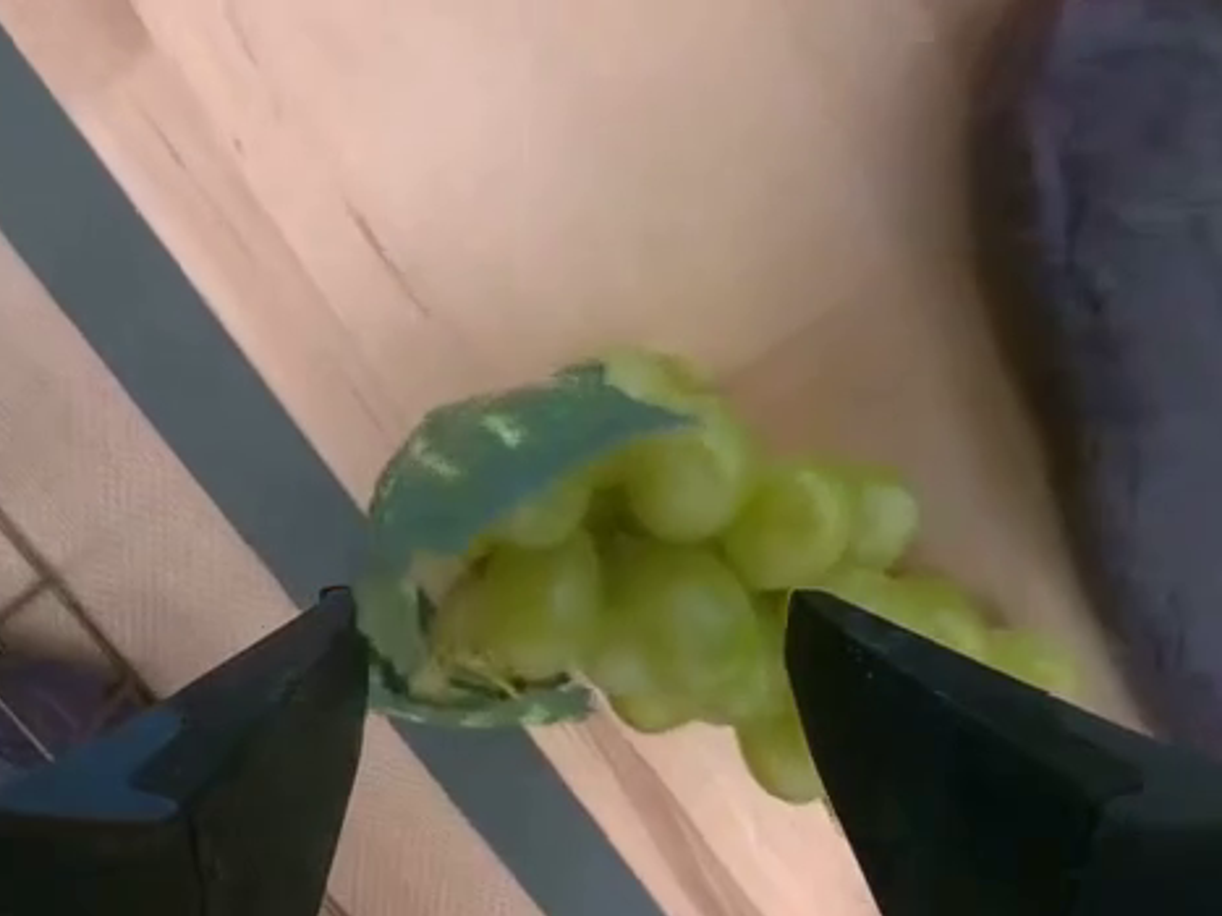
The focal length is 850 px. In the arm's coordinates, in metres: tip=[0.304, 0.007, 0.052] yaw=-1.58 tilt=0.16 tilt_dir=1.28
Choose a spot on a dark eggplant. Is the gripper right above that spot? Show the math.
Dark eggplant: pixel (1144, 341)
Going straight down, the gripper lands at: (597, 602)
Gap right in the picture ≈ 0.076 m
Gap up in the picture ≈ 0.033 m
Picture right, in the arm's axes = (cos(yaw), sin(yaw)) = (cos(-1.58), sin(-1.58)) = (-0.009, -1.000)
Picture up, in the arm's axes = (-sin(yaw), cos(yaw)) = (1.000, -0.009)
Move = gap right × picture right + gap up × picture up = 0.076 × (-0.009, -1.000) + 0.033 × (1.000, -0.009) = (0.032, -0.076) m
Target = tip + move = (0.304, 0.007) + (0.032, -0.076) = (0.336, -0.069) m
Length of the move = √(0.032² + (-0.076)²) = 0.082 m
Lined up (within 0.02 m)? 0.082 ≥ 0.02, so no
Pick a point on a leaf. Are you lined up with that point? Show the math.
Leaf: pixel (493, 498)
Going straight down, the gripper lands at: (597, 602)
Gap right in the picture ≈ -0.011 m
Gap up in the picture ≈ 0.020 m
Picture right, in the arm's axes = (cos(yaw), sin(yaw)) = (cos(-1.58), sin(-1.58)) = (-0.009, -1.000)
Picture up, in the arm's axes = (-sin(yaw), cos(yaw)) = (1.000, -0.009)
Move = gap right × picture right + gap up × picture up = -0.011 × (-0.009, -1.000) + 0.020 × (1.000, -0.009) = (0.020, 0.011) m
Target = tip + move = (0.304, 0.007) + (0.020, 0.011) = (0.324, 0.018) m
Length of the move = √(0.020² + 0.011²) = 0.023 m
Lined up (within 0.02 m)? 0.023 ≥ 0.02, so no
